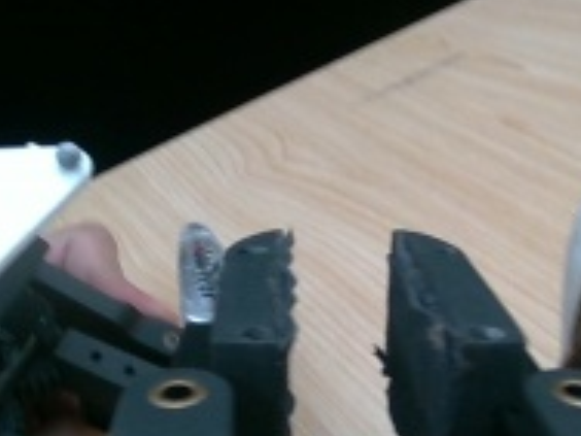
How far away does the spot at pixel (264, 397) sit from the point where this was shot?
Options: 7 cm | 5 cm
7 cm
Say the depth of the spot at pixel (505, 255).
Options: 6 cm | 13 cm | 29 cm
29 cm
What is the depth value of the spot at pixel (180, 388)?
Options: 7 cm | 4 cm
7 cm
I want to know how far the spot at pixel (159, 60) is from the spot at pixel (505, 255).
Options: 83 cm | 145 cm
83 cm
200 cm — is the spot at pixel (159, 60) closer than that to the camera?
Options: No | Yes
Yes
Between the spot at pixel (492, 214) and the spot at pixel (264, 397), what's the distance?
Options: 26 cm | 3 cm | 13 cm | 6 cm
26 cm
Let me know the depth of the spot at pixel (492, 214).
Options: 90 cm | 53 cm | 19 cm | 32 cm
32 cm
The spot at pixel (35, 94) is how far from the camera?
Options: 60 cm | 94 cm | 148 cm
94 cm
